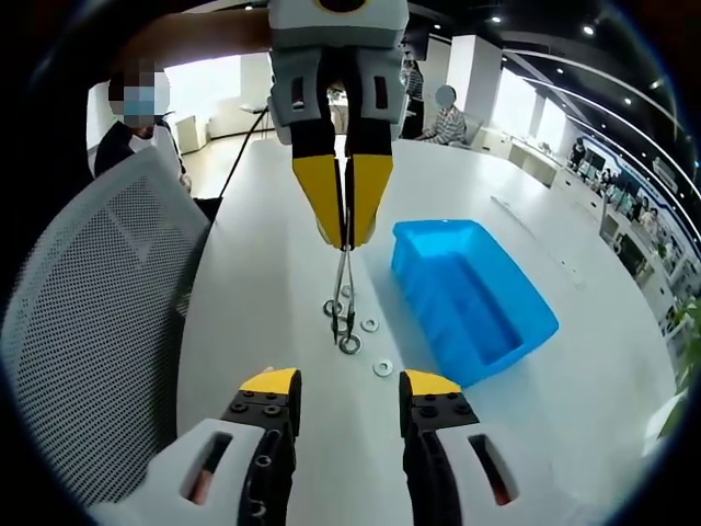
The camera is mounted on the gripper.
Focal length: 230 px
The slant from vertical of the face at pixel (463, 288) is 90°.
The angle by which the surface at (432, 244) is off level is 83°.
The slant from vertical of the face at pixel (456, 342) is 0°.
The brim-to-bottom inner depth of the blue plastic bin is 0.051 metres.
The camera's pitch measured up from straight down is 46°.
